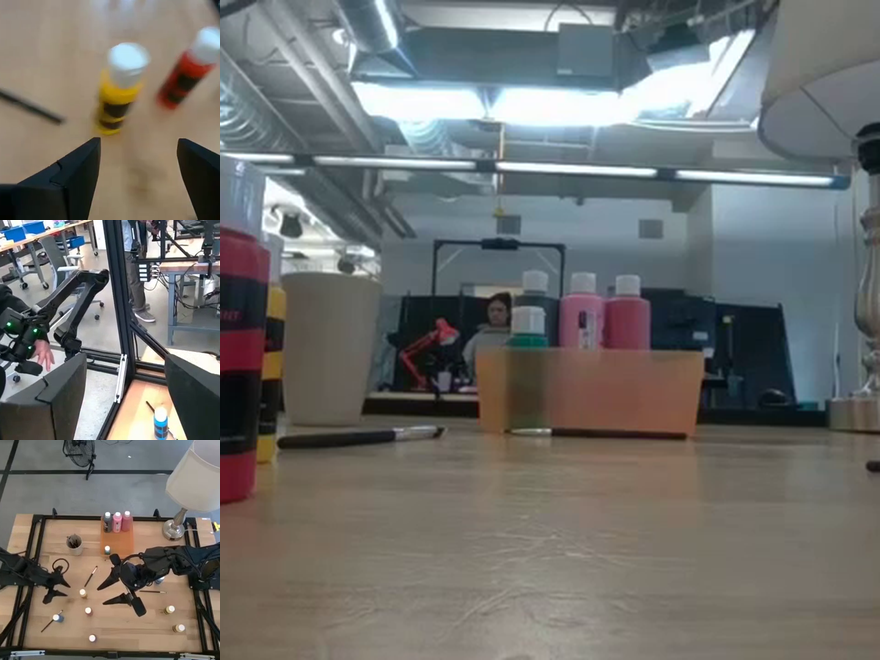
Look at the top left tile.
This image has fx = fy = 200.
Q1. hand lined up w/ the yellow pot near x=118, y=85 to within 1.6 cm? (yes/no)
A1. No

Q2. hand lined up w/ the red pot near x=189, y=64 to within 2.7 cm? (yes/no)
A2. No

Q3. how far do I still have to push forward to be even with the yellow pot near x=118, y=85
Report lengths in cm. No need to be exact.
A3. About 5 cm

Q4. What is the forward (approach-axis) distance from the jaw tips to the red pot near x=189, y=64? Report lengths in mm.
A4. About 97 mm

